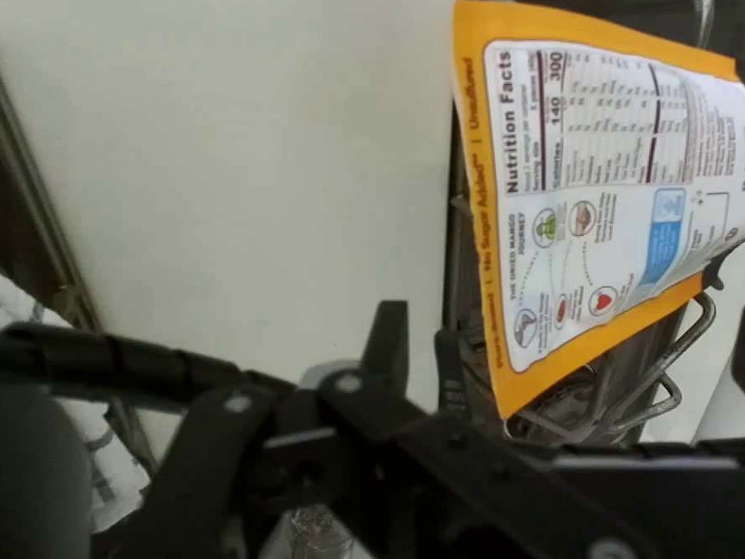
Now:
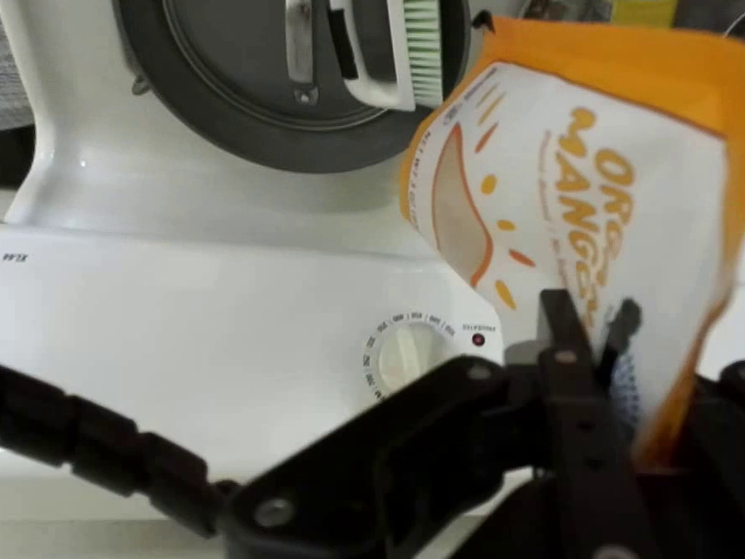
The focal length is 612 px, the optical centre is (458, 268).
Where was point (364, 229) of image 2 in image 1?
out of view
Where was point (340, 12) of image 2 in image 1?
out of view
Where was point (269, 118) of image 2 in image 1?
out of view
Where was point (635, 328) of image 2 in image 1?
moved
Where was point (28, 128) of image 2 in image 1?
out of view
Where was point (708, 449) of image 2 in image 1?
on the gripper
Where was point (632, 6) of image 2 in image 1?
hidden
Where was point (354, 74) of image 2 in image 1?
out of view
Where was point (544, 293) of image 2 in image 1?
moved
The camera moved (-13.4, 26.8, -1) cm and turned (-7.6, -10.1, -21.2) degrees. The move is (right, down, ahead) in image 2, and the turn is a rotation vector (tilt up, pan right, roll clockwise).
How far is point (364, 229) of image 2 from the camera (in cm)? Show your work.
In image 1: out of view, so can't triangulate
Estimated depth ~ 55.1 cm
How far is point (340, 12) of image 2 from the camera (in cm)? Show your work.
In image 1: out of view, so can't triangulate
Estimated depth ~ 35.8 cm
